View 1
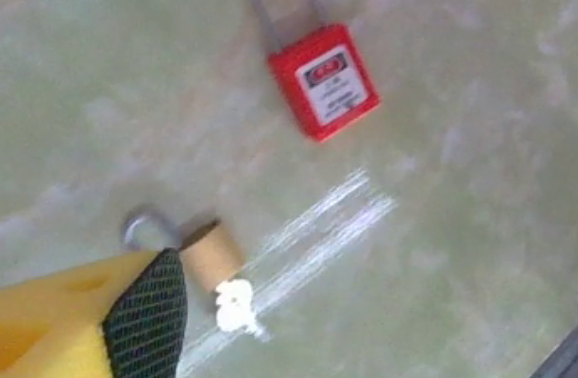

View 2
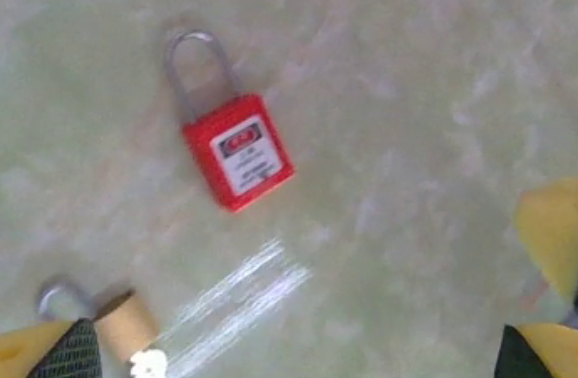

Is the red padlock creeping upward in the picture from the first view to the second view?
no

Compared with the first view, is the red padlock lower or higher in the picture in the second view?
lower

